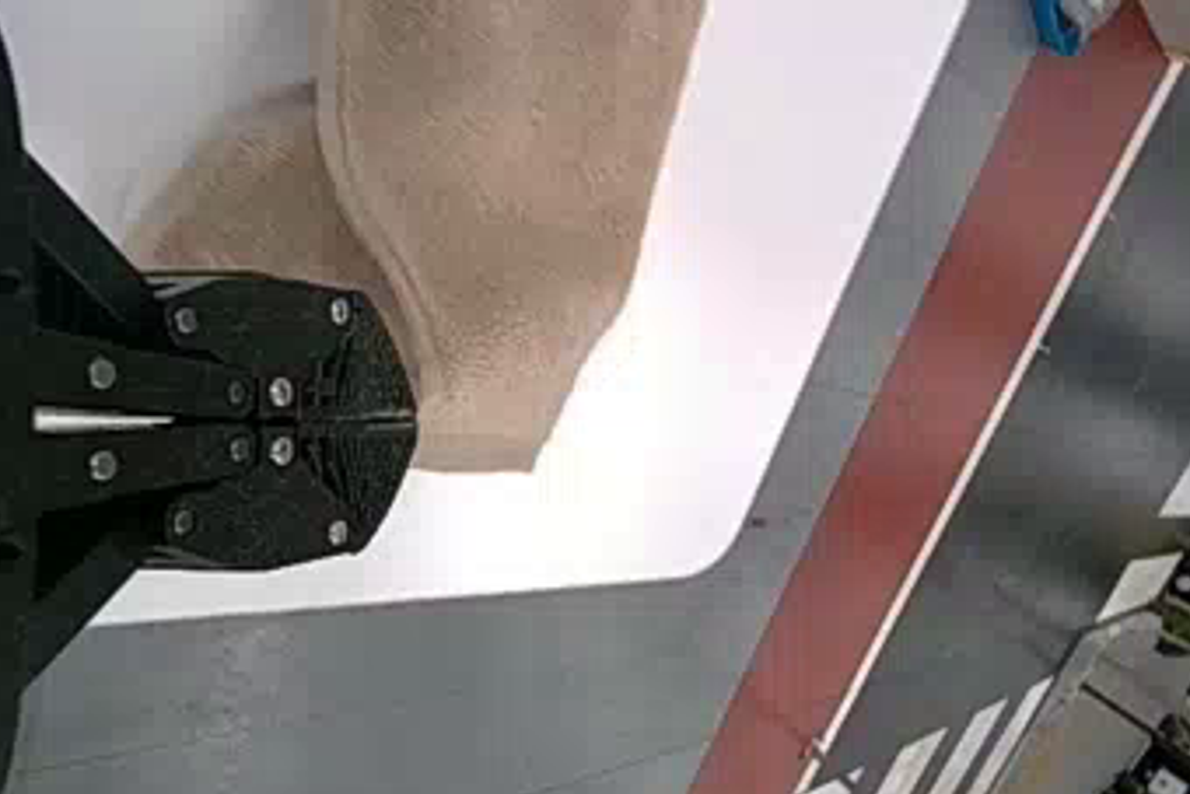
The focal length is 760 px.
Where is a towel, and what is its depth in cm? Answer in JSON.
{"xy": [320, 201], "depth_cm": 27.4}
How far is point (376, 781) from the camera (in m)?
1.563
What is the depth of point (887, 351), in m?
2.117
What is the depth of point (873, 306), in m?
1.976
